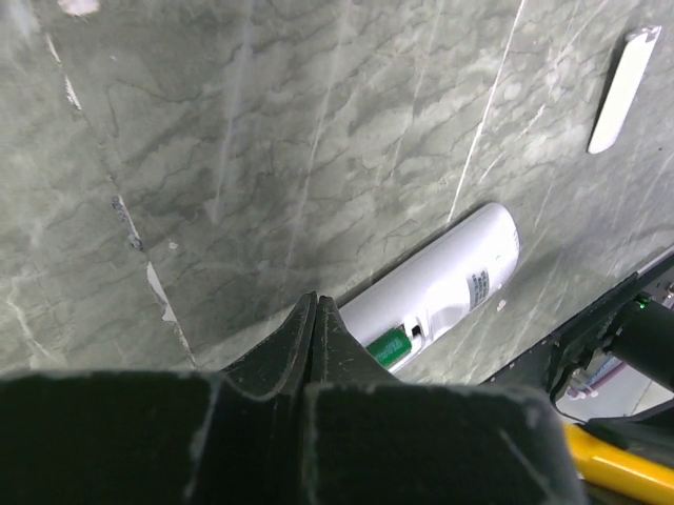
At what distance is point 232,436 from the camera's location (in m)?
0.040

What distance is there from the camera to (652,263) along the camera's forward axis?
38.8 centimetres

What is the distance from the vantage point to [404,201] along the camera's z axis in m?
0.164

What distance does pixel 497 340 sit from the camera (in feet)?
0.905

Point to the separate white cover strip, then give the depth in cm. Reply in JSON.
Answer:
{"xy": [623, 88], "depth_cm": 20.4}

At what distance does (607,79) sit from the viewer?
20.2 centimetres

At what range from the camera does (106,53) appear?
0.295ft

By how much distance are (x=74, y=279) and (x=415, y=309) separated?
11.8 centimetres

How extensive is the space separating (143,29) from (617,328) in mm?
417

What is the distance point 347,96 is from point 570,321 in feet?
0.982

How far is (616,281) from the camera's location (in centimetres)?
35.6

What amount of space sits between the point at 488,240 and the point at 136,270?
14.1 centimetres

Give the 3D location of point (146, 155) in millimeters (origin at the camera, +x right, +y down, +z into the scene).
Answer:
(-48, -25, 104)

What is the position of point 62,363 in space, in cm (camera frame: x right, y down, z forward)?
(-7.9, 3.1, 11.8)

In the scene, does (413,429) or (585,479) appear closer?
(413,429)

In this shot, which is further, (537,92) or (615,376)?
(615,376)

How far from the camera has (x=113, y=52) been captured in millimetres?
90

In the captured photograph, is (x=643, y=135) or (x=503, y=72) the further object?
(x=643, y=135)
